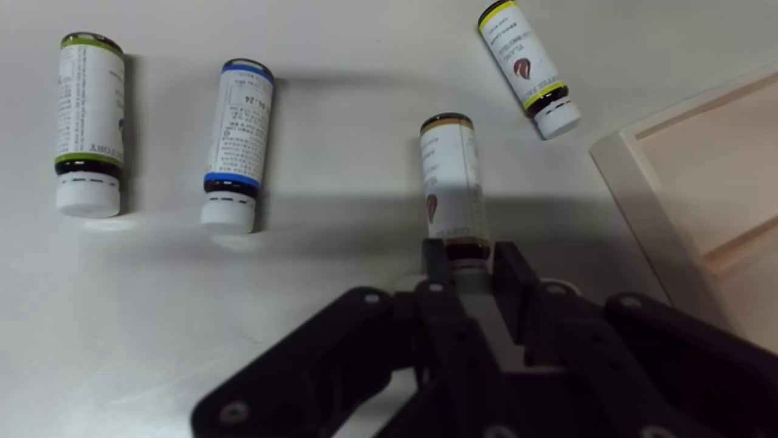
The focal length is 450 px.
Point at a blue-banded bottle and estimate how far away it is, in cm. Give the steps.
Location: (238, 130)
Endpoints: (225, 234), (249, 59)
Size in the image = sqrt((249 - 225)**2 + (234 - 59)**2) = 177 px
True size ~ 7.9 cm
Depth = focal length * true size / size in the image = 450 * 7.9 / 177 = 20.1 cm
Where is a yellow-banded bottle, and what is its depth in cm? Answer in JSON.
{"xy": [524, 61], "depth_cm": 23.8}
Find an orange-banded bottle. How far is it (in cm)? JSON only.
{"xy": [453, 177], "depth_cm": 18.6}
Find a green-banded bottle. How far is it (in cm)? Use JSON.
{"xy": [90, 115], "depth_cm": 18.2}
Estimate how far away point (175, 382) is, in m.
0.184
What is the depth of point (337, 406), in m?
0.104
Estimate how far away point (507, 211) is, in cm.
23.6
